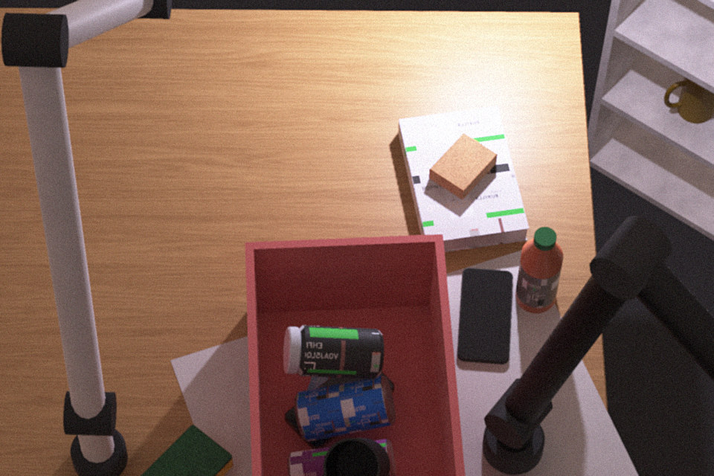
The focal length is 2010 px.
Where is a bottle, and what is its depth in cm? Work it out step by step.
Pixel: (539, 271)
Endpoints: (519, 266), (560, 273)
Apparent size = sqrt((560 - 519)^2 + (273 - 266)^2) = 42 px
Physical size ≈ 5.5 cm
Depth = focal length * physical size / apparent size = 2010 * 5.5 / 42 = 263.2 cm
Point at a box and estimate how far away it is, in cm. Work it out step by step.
Pixel: (462, 166)
Endpoints: (443, 187), (482, 144)
Apparent size = sqrt((482 - 443)^2 + (187 - 144)^2) = 58 px
Physical size ≈ 8.5 cm
Depth = focal length * physical size / apparent size = 2010 * 8.5 / 58 = 294.6 cm
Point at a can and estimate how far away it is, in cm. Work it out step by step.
Pixel: (344, 408)
Endpoints: (296, 417), (393, 399)
Apparent size = sqrt((393 - 296)^2 + (417 - 399)^2) = 99 px
Physical size ≈ 12.8 cm
Depth = focal length * physical size / apparent size = 2010 * 12.8 / 99 = 259.9 cm
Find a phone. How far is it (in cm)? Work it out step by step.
Pixel: (485, 316)
Endpoints: (460, 314), (510, 317)
Apparent size = sqrt((510 - 460)^2 + (317 - 314)^2) = 50 px
Physical size ≈ 6.9 cm
Depth = focal length * physical size / apparent size = 2010 * 6.9 / 50 = 277.4 cm
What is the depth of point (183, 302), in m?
2.778
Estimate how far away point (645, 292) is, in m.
2.130
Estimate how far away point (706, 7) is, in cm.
362.3
